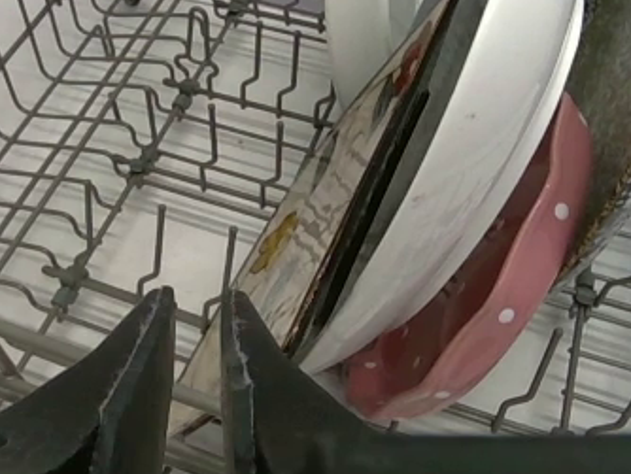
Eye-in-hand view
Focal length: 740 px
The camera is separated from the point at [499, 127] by 21.5 cm.
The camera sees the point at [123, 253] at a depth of 50.3 cm.
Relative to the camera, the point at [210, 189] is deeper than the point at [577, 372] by 7.4 cm.
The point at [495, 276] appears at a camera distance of 30.4 cm.
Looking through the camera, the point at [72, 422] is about 8.3 cm away.
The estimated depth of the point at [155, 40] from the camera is 63.2 cm.
